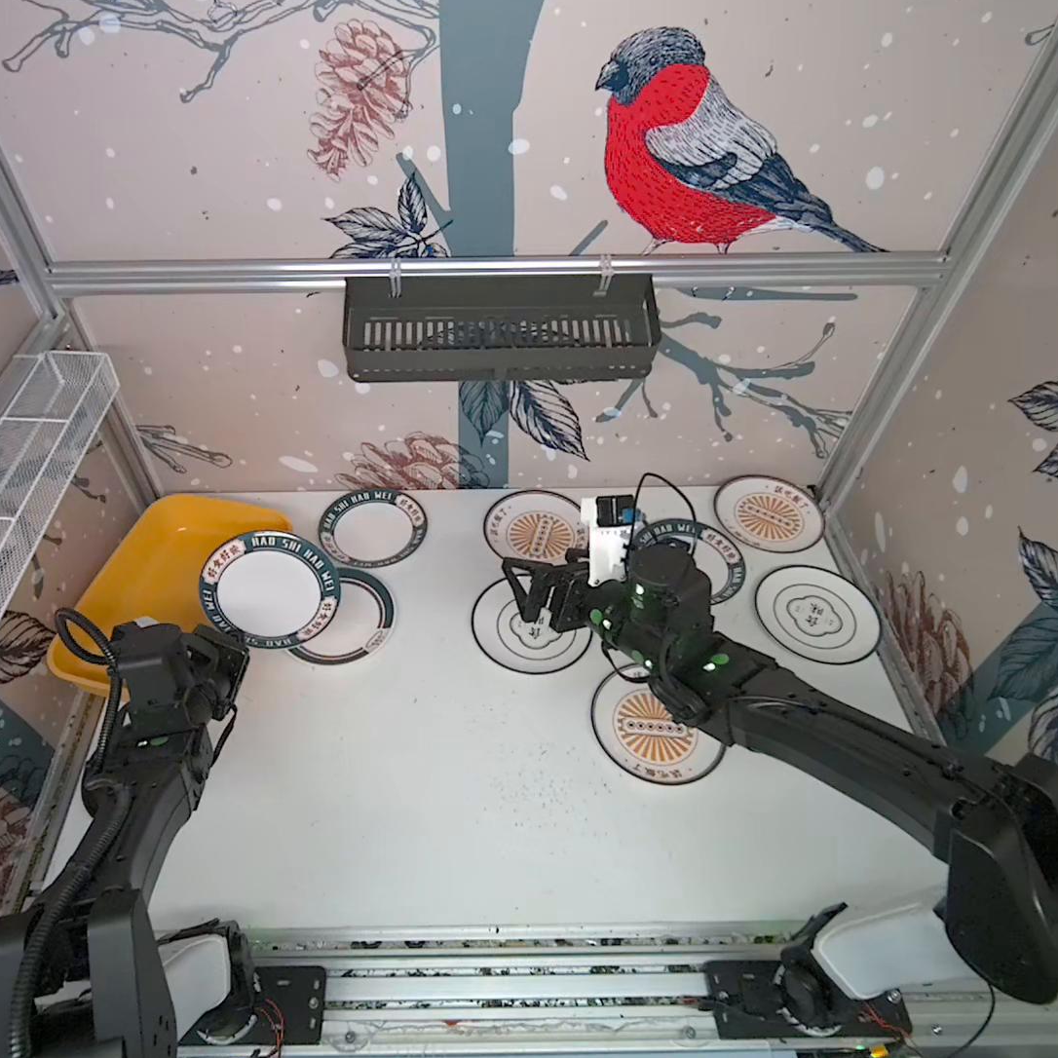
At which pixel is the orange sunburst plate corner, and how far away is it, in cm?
(766, 514), 118.9 cm
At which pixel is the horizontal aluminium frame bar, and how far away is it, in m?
(67, 276), 0.942 m
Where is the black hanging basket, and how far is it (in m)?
(506, 327), 1.070 m
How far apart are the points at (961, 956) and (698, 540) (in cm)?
75.2
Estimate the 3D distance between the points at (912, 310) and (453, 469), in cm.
71.3
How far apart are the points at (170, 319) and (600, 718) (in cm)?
82.2
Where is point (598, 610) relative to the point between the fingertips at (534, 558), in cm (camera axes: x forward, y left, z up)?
-10.3, -5.2, -5.1
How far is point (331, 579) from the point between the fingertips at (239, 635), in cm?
14.4
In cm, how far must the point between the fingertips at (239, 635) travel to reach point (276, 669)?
15.1
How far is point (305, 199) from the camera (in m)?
0.899
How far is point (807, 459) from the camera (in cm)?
121.2
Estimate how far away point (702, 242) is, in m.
0.944
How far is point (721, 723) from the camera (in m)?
0.594
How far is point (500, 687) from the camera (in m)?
0.989
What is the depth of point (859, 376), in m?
1.084
